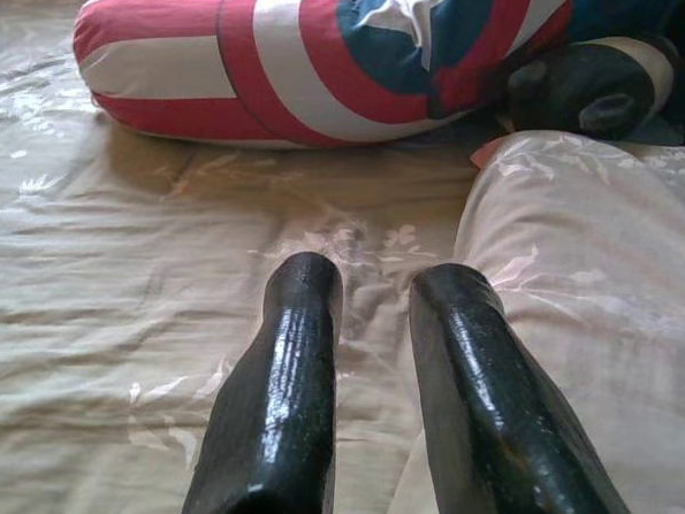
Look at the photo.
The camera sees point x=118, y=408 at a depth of 0.403 m.
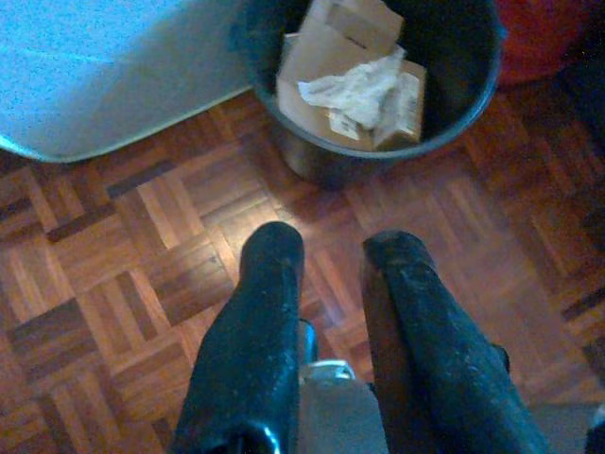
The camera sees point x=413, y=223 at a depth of 0.677 m.
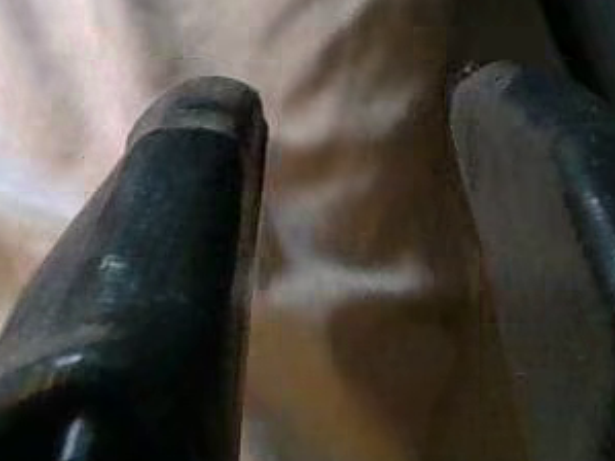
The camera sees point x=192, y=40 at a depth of 0.257 m.
